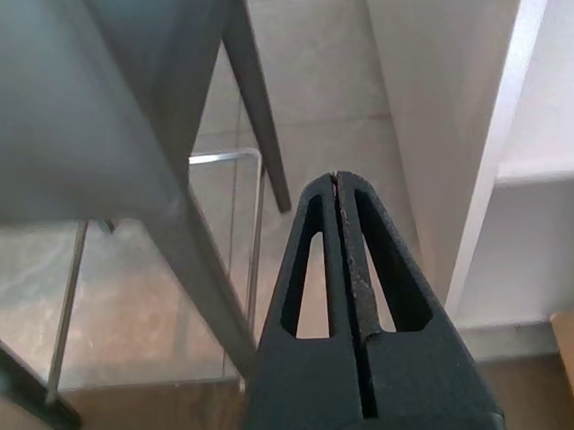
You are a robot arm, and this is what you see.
How much distance lies between point <152, 21> and point <180, 58>, point to point?
[a] 0.078 meters
[b] 0.132 meters
[a]
Is point <417, 59> less than 0.3 meters away from where the picture was taken?
[a] No
[b] Yes
[a]
How far from the camera would you say point <352, 58> is?
[a] 1.370 meters
[b] 2.455 meters
[c] 0.765 meters
[a]
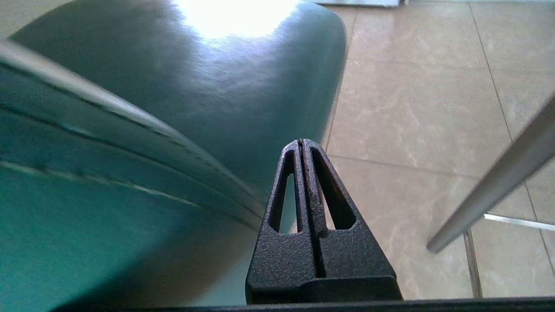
How much distance lies between point <387, 239> and the floor tiles at <416, 104>, point to point?
[a] 0.913 meters
[b] 0.411 meters
[c] 0.613 meters
[c]
Is the floor tiles at <416, 104> less than 0.52 meters away from where the picture was taken?
[a] Yes
[b] No
[b]
How far from the camera would you say point <519, 35> is?
[a] 2.299 meters
[b] 1.362 meters
[c] 3.880 meters
[d] 0.807 meters
[b]
